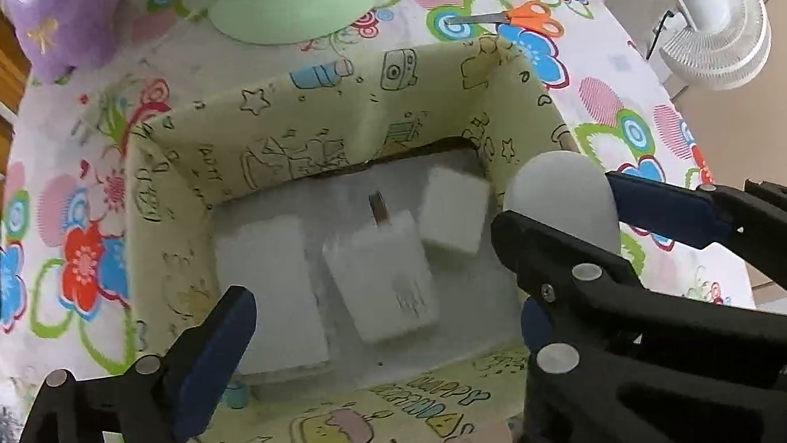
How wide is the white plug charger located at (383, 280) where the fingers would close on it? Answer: Roughly 4.8 centimetres
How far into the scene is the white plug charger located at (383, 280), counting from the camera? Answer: Roughly 18.2 centimetres
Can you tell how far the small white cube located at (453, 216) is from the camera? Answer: Roughly 19.8 centimetres
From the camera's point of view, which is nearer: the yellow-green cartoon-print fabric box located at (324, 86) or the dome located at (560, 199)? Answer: The dome
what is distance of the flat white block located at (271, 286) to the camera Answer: Roughly 17.1 centimetres
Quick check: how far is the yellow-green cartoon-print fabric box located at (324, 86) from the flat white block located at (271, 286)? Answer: Roughly 10.0 centimetres
